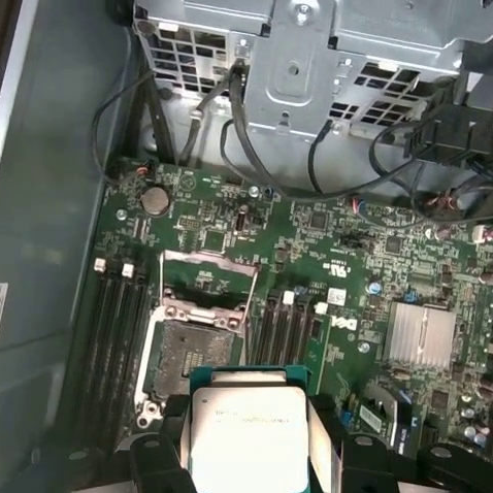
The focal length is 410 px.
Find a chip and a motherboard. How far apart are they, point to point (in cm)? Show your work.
Chip: at (395, 242), depth ≈ 30.4 cm
Motherboard: at (214, 270), depth ≈ 30.4 cm
Gap across the image ≈ 13.7 cm
Depth gap = 30.4 - 30.4 = 0.0 cm
Distance = sqrt(gap across the image^2 + depth gap^2) = sqrt(13.7^2 + 0.0^2) = 13.7 cm
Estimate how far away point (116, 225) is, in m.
0.31
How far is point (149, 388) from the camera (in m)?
0.30
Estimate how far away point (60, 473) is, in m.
0.10
